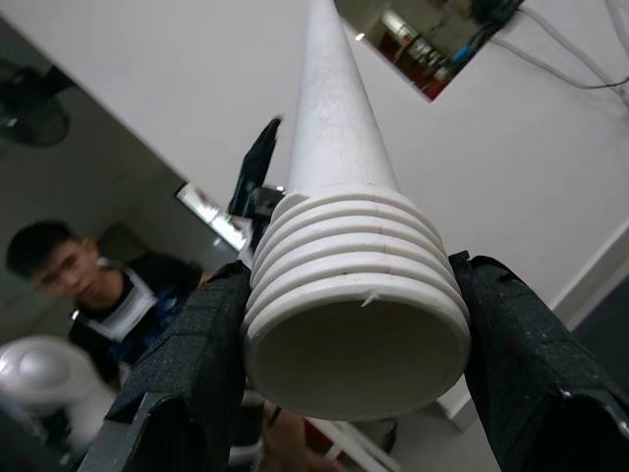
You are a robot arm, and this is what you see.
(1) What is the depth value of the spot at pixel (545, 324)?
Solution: About 6.7 cm.
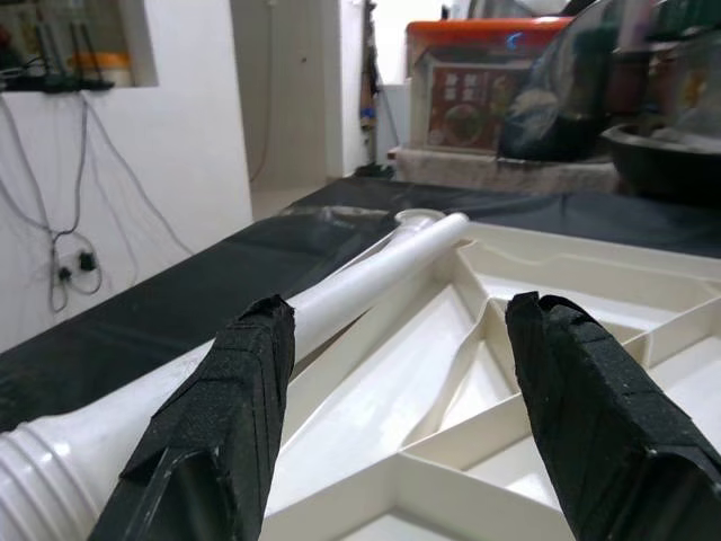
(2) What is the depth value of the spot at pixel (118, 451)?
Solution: About 16.4 cm.
